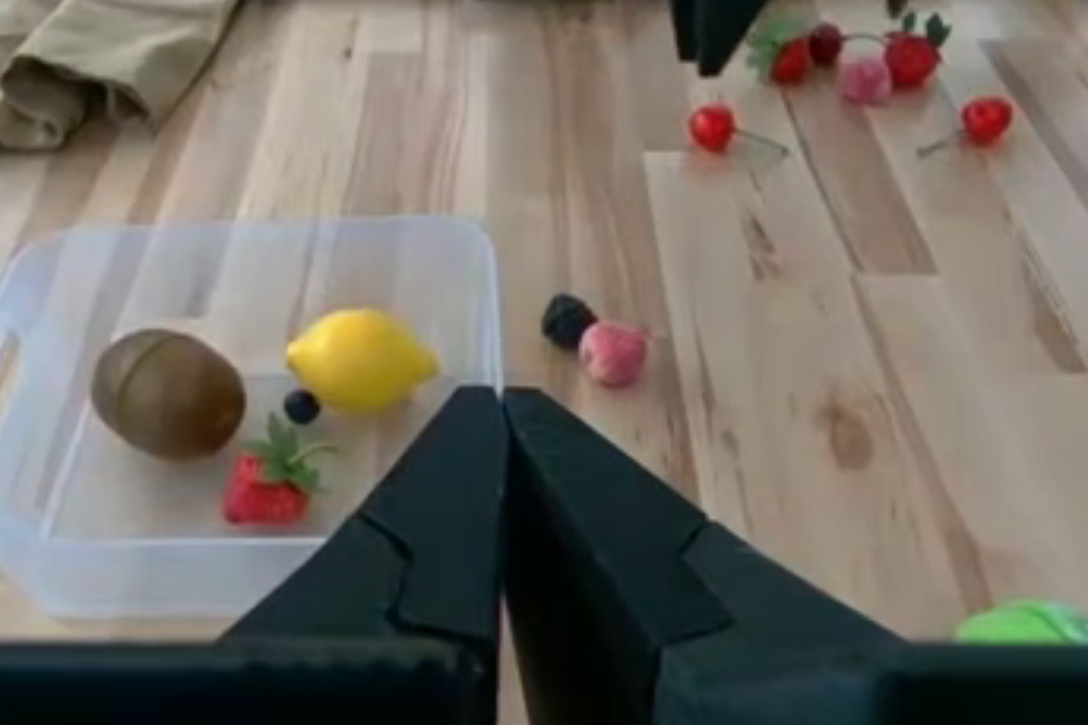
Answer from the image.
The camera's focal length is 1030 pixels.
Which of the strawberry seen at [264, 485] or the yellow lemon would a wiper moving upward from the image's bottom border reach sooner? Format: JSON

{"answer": "the strawberry"}

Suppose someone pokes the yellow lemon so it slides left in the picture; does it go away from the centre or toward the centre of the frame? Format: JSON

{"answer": "away from the centre"}

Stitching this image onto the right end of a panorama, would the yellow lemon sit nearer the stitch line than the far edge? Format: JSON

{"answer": "yes"}

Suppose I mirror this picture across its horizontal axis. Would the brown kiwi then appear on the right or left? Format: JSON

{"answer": "left"}

